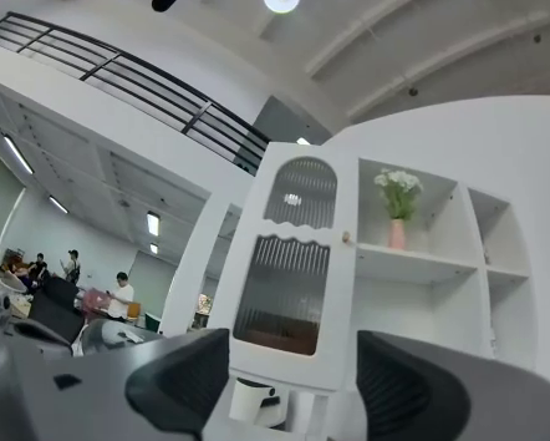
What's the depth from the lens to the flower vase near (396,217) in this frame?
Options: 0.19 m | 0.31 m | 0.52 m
0.52 m

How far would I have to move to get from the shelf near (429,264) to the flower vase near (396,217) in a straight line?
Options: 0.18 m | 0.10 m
0.18 m

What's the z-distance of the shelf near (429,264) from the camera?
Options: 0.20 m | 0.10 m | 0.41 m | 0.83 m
0.41 m

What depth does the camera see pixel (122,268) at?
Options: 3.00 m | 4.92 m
4.92 m

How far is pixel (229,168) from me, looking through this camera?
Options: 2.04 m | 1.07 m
2.04 m

